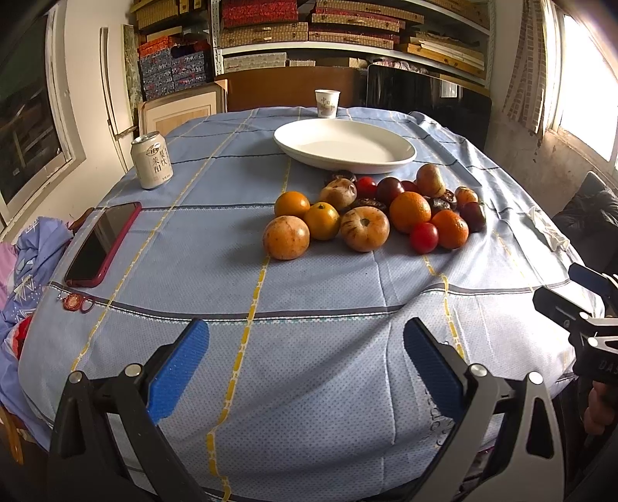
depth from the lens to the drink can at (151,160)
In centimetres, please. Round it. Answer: 31 centimetres
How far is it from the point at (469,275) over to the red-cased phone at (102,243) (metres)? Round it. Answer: 0.44 metres
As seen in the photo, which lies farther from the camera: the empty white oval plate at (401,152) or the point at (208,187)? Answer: The empty white oval plate at (401,152)
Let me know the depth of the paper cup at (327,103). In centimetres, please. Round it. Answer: 58 centimetres
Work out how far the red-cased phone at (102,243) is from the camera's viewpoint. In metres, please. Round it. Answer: 0.23 metres
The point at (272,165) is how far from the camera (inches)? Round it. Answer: 15 inches
